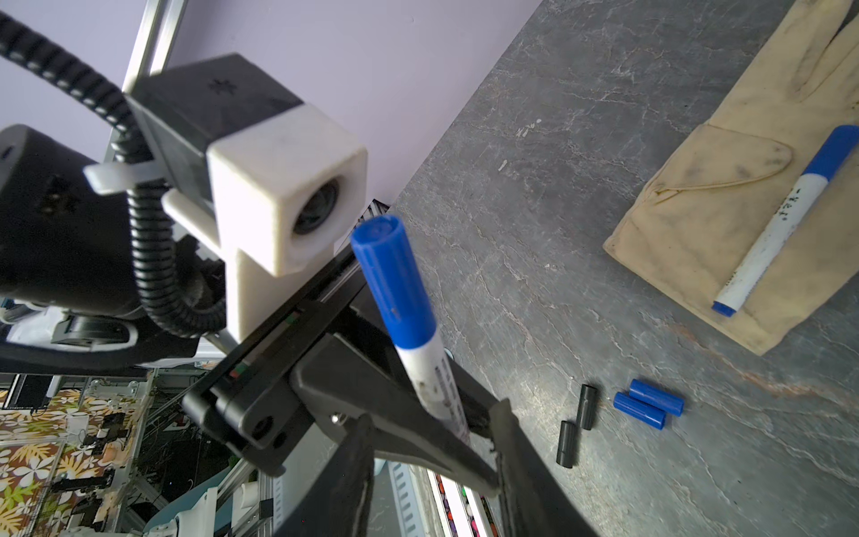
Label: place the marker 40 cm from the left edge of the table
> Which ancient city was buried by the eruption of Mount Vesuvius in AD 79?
Pompeii was buried by that eruption.
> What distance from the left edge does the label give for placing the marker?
The label says 40 cm from the left edge.
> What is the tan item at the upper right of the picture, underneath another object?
A piece of tan cloth
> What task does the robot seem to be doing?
Handling marker pens
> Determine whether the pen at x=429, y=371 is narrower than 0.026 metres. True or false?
True
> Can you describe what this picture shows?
A robot gripper holds a blue-capped white marker over a grey marbled surface, with another marker lying on a tan cloth and some loose blue and black caps nearby.
